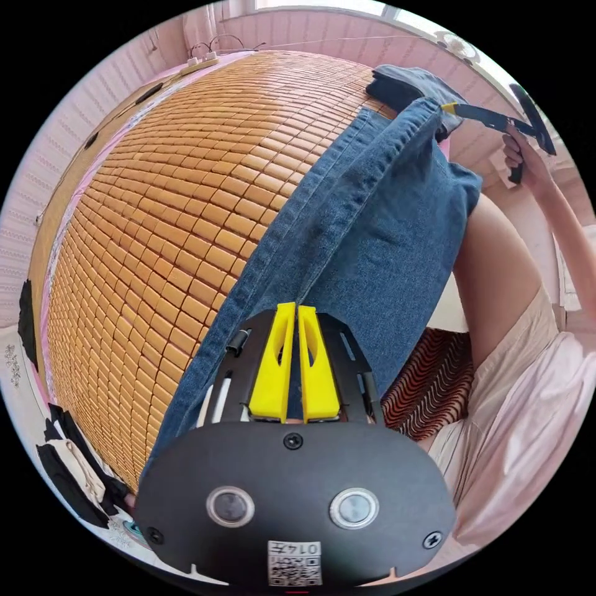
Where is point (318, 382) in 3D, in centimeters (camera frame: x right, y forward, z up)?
(0.8, 7.1, -3.4)

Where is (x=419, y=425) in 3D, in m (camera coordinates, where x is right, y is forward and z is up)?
(0.278, 0.288, -0.281)

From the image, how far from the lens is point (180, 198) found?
8.38 inches

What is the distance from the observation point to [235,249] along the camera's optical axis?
214mm

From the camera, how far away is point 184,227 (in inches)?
8.36

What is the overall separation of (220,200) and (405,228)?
275 millimetres

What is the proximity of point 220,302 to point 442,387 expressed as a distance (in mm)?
475

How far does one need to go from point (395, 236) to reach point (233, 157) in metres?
0.29

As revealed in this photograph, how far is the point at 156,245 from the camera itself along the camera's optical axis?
8.39 inches

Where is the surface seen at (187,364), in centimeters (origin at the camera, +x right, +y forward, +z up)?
(-15.8, 20.8, -8.5)

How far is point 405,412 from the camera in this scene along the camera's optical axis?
349 mm

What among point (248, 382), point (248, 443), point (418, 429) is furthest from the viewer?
point (418, 429)

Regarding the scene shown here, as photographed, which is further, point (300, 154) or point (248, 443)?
point (300, 154)

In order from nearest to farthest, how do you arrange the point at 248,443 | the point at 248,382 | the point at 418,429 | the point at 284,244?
the point at 248,443 → the point at 248,382 → the point at 284,244 → the point at 418,429

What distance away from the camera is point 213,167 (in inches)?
8.39

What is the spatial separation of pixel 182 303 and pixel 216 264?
7.4 centimetres

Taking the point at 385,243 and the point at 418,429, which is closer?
the point at 385,243

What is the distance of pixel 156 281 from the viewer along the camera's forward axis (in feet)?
0.69

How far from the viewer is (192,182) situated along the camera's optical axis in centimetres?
21.4

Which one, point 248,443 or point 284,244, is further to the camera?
point 284,244

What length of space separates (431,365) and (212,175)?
0.61 m

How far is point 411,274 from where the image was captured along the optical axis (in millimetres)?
214

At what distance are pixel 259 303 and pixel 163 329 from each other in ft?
0.51
